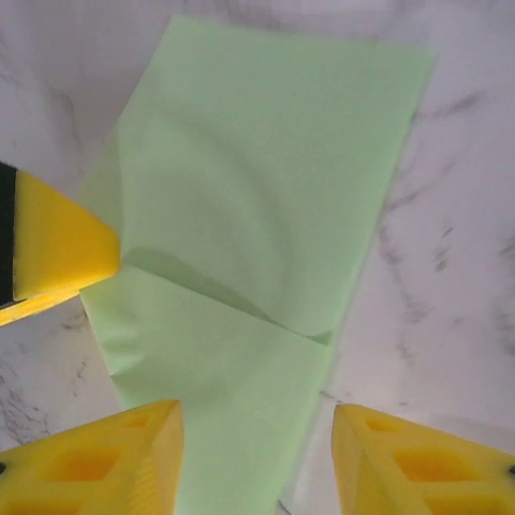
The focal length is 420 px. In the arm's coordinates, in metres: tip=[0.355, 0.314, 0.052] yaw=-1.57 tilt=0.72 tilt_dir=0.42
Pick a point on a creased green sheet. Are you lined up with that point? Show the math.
Creased green sheet: pixel (240, 177)
Spot straight below the gripper: (301, 404)
Offset right in the image ≈ -0.020 m
Offset up in the image ≈ 0.075 m
Image right, in the arm's axes = (cos(yaw), sin(yaw)) = (cos(-1.57), sin(-1.57)) = (0.001, -1.000)
Image up, in the arm's axes = (-sin(yaw), cos(yaw)) = (1.000, 0.001)
Move = offset right * image right + offset up * image up = -0.020 * (0.001, -1.000) + 0.075 * (1.000, 0.001) = (0.075, 0.020) m
Target = tip + move = (0.355, 0.314) + (0.075, 0.020) = (0.430, 0.334) m
Length of the move = sqrt(0.075^2 + 0.020^2) = 0.078 m
Lined up (within 0.02 m)? 0.078 >= 0.02, so no
